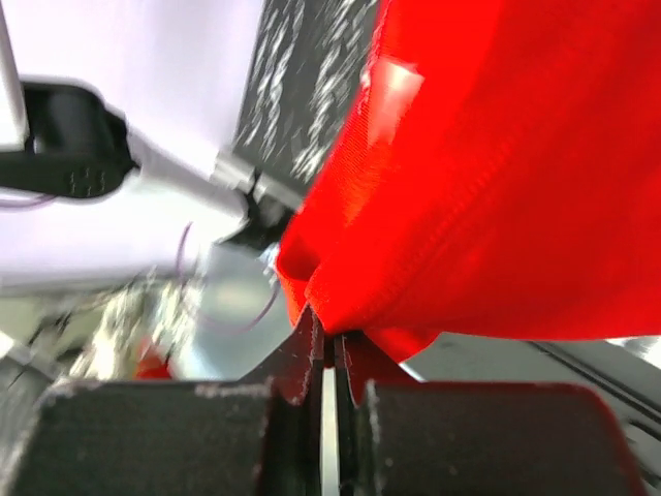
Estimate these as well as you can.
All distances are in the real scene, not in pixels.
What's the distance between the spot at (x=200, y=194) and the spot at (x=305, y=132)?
255 millimeters.

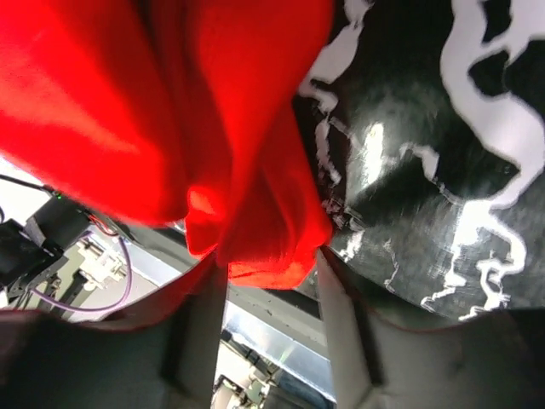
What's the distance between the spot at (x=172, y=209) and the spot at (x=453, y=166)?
73 millimeters.

